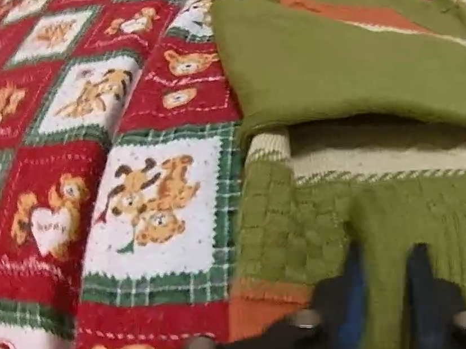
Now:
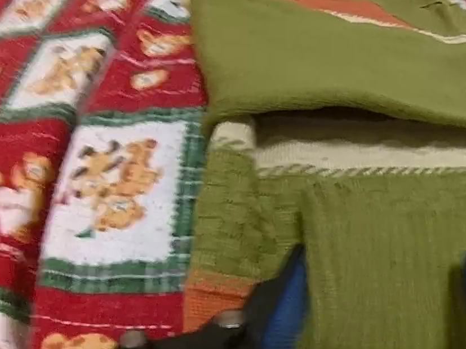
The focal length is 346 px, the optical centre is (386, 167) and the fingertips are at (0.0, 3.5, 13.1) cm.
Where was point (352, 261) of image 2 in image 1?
[394, 263]
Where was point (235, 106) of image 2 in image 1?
[268, 119]
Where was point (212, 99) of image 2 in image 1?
[245, 113]
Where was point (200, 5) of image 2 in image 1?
[223, 23]
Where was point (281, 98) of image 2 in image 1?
[313, 108]
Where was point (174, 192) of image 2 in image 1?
[213, 205]
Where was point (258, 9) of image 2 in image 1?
[281, 23]
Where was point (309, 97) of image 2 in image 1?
[340, 106]
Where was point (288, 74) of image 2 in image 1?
[318, 85]
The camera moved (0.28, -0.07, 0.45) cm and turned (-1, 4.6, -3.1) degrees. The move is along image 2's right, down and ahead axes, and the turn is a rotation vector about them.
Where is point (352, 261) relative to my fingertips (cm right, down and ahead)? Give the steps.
In image 1: (394, 263)
Lens distortion: small
With the camera's turn undone = (394, 263) rotated by (1, -4.6, 3.1) degrees = (361, 256)
Parallax in x = 361 - 352 = 9 px, too small to triangulate
Depth ≈ 11.7 cm
Right of the camera = (x - centre x) * depth / focal length = (352 - 386) * 11.7 / 346 = -1.1 cm
Down from the camera = (y - centre y) * depth / focal length = (261 - 167) * 11.7 / 346 = 3.2 cm
From the fingertips = (right, down, depth) - fingertips = (-1.1, 3.2, 11.7) - (0.0, 3.5, 13.1) = (-1.1, -0.3, -1.4) cm
Between the fingers? yes
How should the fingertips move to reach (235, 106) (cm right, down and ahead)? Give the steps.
In image 1: (268, 119)
Lens distortion: too large to triangulate
Depth ≈ 12.7 cm
Right of the camera ≈ -6.0 cm
Down from the camera ≈ -2.4 cm
From the fingertips = (right, down, depth) - fingertips = (-6.0, -2.4, 12.7) - (0.0, 3.5, 13.1) = (-6.0, -5.9, -0.4) cm
Between the fingers? no
